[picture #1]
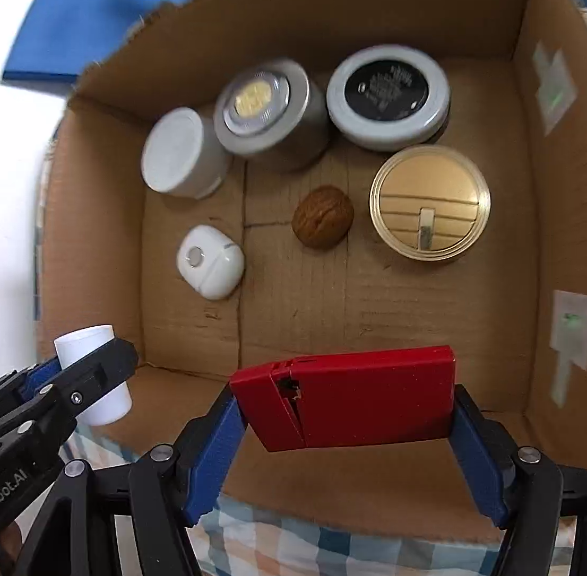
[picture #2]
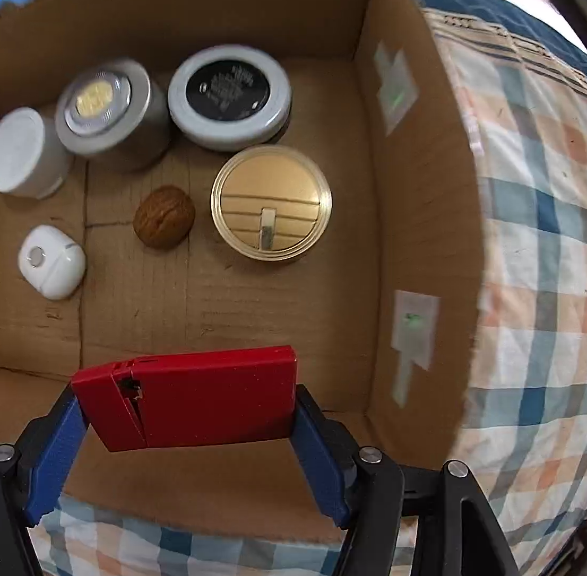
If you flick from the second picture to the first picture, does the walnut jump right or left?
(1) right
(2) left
(1) right
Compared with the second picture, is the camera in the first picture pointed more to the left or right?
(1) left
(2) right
(1) left
